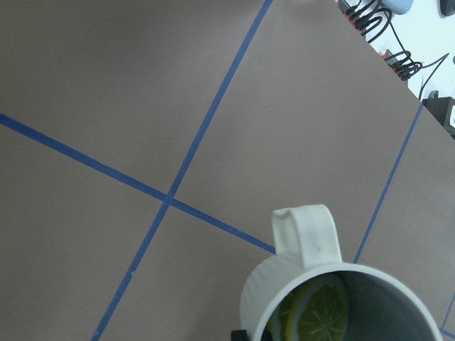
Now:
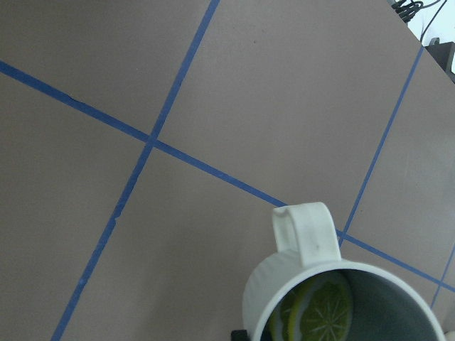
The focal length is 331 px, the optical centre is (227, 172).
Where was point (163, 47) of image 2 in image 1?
[183, 114]
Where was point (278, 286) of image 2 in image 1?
moved
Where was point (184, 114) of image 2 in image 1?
[199, 174]
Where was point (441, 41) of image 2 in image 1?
[439, 95]
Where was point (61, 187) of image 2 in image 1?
[84, 244]
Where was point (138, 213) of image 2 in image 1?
[153, 267]
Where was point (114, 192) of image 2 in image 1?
[132, 248]
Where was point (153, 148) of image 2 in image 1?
[170, 206]
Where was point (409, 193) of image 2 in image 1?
[410, 242]
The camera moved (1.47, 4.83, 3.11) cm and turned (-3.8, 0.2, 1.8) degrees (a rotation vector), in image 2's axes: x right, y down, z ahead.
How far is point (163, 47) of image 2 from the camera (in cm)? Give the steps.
In image 1: (183, 114)
Lens distortion: small
Without the rotation = (183, 114) rotated by (3.8, -0.2, -1.8) degrees = (179, 93)
Shift in y = 93 − 47 = 46 px
Pixels from centre = 93 − 172 = -79 px
Depth = (focal length × move down − pixels from centre × move ahead) / shift = (331 × 4.83 − (-79) × 3.11) / 46 = (1598.73 − (-245.69)) / 46 = 1844.42 / 46 = 40.1 cm
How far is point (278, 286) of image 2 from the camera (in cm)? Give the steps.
In image 1: it moved, so can't triangulate
Estimated depth ≈ 18.6 cm
